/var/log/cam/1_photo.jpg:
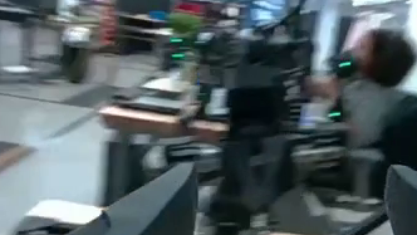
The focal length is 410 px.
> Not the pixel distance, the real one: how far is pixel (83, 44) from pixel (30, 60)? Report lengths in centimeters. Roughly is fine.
69
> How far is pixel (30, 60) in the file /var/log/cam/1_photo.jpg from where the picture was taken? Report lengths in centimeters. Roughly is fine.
555
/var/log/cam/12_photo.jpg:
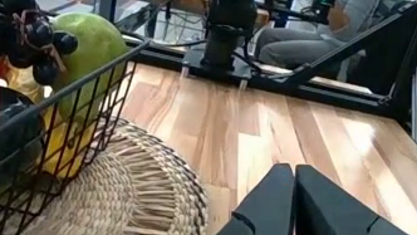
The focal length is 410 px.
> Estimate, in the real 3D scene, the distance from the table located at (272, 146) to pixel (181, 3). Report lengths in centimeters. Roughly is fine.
129
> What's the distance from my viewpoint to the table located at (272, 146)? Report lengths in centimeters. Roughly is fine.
55
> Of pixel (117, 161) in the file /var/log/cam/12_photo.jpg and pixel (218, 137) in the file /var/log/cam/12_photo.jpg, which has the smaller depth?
pixel (117, 161) in the file /var/log/cam/12_photo.jpg
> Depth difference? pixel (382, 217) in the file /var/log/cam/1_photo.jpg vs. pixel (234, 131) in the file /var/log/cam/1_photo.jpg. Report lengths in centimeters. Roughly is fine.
27
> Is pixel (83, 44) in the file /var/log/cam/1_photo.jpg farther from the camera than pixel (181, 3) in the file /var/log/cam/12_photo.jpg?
Yes.
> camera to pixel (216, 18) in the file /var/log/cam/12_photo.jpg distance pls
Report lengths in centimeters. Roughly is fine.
71
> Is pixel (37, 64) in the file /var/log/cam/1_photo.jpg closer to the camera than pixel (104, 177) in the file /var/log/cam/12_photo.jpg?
No.
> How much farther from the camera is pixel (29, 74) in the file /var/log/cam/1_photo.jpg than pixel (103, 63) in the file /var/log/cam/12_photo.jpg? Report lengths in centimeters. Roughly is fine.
513
